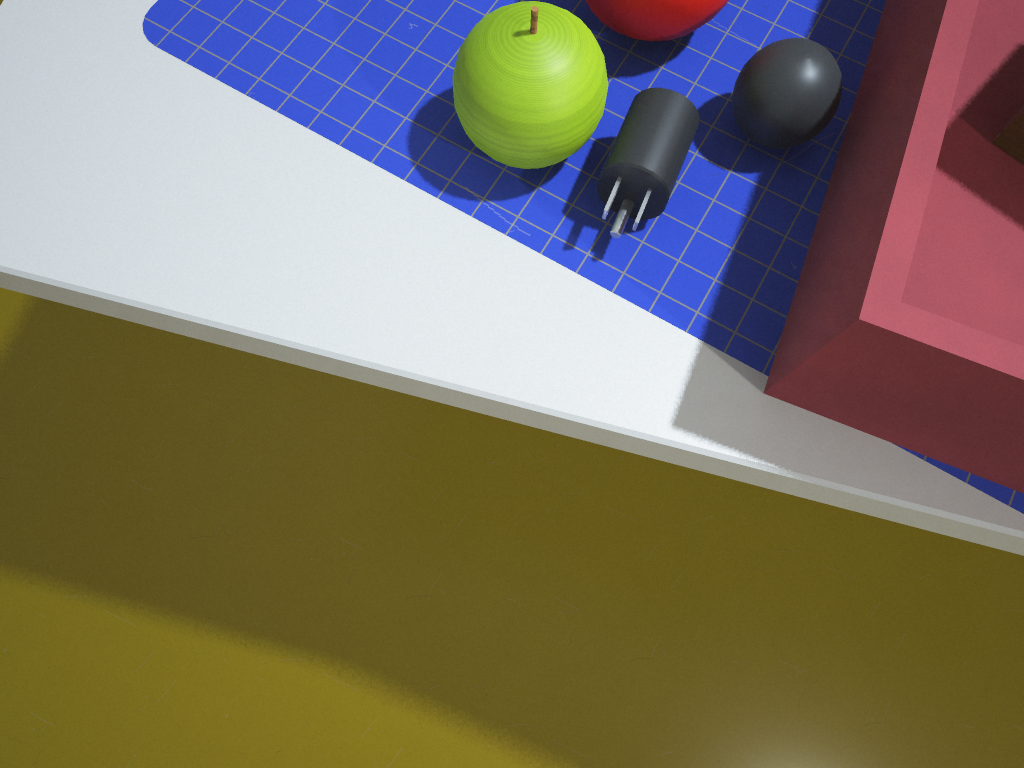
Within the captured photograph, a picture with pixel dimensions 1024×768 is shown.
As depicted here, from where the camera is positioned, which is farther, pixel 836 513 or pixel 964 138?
pixel 836 513

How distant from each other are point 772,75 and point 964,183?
10.4 cm

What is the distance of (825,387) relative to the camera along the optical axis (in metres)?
0.245

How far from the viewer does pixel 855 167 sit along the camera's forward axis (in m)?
0.267

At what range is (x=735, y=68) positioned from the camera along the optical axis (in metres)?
0.317

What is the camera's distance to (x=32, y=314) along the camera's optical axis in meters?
0.953

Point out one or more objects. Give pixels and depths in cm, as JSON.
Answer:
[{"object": "ball", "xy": [787, 93], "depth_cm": 26.8}]

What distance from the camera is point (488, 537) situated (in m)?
0.874

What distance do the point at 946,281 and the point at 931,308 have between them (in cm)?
1.5

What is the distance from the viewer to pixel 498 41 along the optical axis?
25.0 centimetres

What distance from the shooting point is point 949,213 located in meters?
0.293

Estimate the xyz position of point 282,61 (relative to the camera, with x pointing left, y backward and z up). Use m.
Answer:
(0.105, -0.314, 0.148)

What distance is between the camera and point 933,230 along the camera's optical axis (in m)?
0.290

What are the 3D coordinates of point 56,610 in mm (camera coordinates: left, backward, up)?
(557, -837, -277)

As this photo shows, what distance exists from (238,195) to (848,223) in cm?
24.4

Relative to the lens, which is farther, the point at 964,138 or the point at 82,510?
the point at 82,510

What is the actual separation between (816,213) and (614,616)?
66.1 centimetres

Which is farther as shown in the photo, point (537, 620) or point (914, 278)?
point (537, 620)
